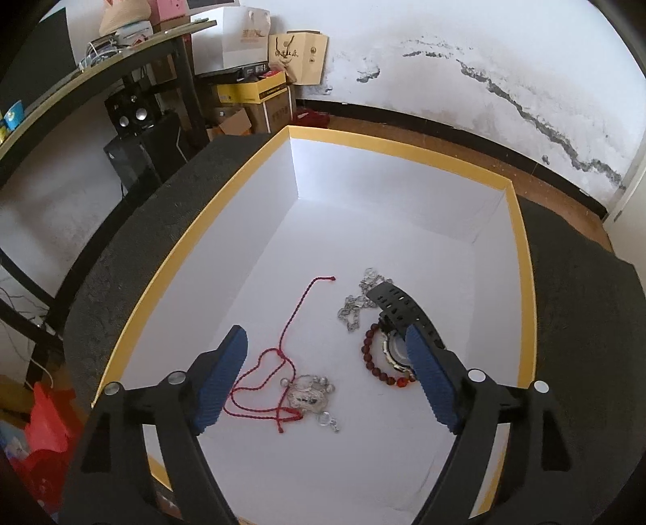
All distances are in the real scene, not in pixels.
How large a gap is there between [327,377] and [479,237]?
8.88 inches

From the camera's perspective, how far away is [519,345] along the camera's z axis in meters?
0.118

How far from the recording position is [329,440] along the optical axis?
0.168m

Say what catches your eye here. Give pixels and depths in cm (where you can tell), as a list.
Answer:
- red bead bracelet (371,366)
- black watch (403,313): 16.3 cm
- silver pendant (308,393): 19.1 cm
- silver chain (355,309)
- black desk (119,73)

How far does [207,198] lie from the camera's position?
1.113 ft

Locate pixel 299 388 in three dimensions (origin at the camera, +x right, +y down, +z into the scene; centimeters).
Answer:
(-2.1, 10.9, 19.4)

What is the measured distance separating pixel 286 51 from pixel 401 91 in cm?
69.3

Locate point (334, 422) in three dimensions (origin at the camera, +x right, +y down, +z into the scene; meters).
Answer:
(0.009, 0.134, 0.177)

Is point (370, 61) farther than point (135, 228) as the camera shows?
Yes

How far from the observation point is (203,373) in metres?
0.073

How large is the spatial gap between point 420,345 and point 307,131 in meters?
0.226

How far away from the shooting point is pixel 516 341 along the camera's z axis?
0.124 m

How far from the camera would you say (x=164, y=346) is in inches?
5.97

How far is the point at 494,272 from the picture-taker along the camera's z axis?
0.626 feet

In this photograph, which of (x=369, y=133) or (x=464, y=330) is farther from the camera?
(x=369, y=133)

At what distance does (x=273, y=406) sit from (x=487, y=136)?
1638 millimetres

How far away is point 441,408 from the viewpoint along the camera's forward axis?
67mm

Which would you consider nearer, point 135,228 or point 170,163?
point 135,228
